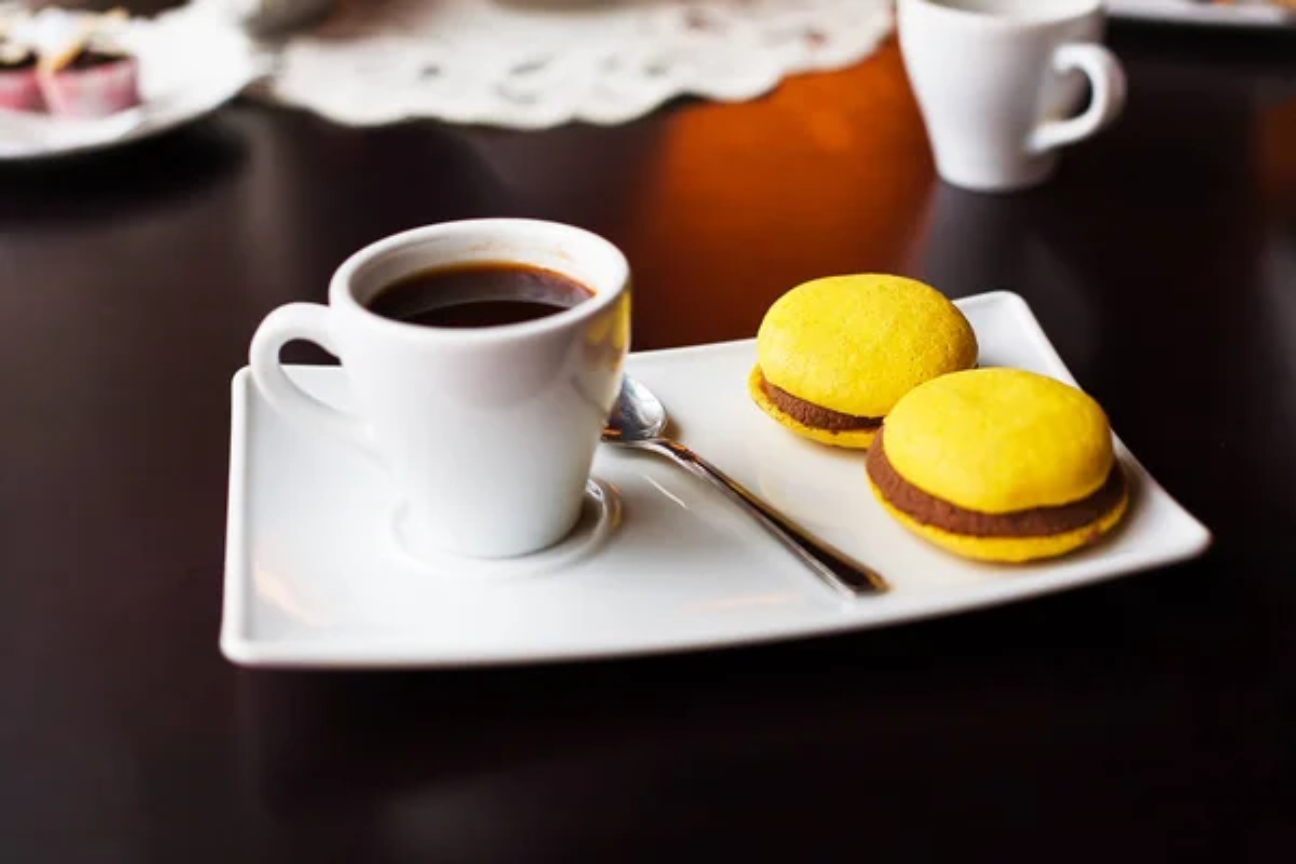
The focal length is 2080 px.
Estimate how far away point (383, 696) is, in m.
0.44
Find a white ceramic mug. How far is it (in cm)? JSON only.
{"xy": [467, 387], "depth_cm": 43.4}
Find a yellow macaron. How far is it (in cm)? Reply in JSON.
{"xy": [999, 465], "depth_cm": 45.1}
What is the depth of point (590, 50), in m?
0.83
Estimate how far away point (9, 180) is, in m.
0.70
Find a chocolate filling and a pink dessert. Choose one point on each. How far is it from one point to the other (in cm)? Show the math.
Chocolate filling: at (990, 521), depth ≈ 45.2 cm
Pink dessert: at (91, 85), depth ≈ 71.9 cm
Gap across the image ≈ 30.1 cm
Depth gap = 71.9 − 45.2 = 26.7 cm
Total distance = √(gap across the image² + depth gap²) = √(30.1² + 26.7²) = 40.2 cm
